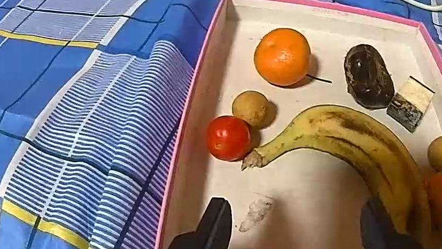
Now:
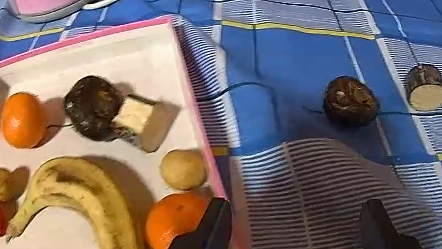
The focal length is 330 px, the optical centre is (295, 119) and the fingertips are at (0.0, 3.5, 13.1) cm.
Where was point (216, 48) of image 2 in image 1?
out of view
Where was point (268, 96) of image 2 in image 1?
out of view
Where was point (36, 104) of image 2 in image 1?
[307, 48]
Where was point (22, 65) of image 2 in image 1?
[265, 5]
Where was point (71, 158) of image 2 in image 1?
[353, 110]
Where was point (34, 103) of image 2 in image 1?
[306, 46]
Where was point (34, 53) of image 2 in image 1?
out of view
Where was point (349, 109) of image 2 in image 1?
out of view
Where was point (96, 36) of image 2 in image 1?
[349, 11]
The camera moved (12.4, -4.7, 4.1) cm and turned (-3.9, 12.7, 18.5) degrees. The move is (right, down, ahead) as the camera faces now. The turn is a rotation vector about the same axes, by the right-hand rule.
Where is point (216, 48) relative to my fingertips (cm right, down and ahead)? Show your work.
Same point in image 1: out of view, so can't triangulate
Depth ≈ 25.9 cm
Right of the camera ≈ -6.4 cm
Down from the camera ≈ -5.8 cm
Offset = (right, down, depth) - fingertips = (-6.4, -5.8, 25.9) - (0.0, 3.5, 13.1) = (-6.4, -9.3, 12.8) cm
Would the fingertips close on that exact spot? no
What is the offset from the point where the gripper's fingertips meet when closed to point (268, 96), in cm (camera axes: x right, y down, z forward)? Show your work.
Same point in image 1: out of view, so can't triangulate
Depth ≈ 22.7 cm
Right of the camera = (x - centre x) × depth / focal length = (268 - 295) × 22.7 / 330 = -1.9 cm
Down from the camera = (y - centre y) × depth / focal length = (96 - 119) × 22.7 / 330 = -1.6 cm
Offset = (right, down, depth) - fingertips = (-1.9, -1.6, 22.7) - (0.0, 3.5, 13.1) = (-1.9, -5.1, 9.6) cm
Would the fingertips close on that exact spot? no
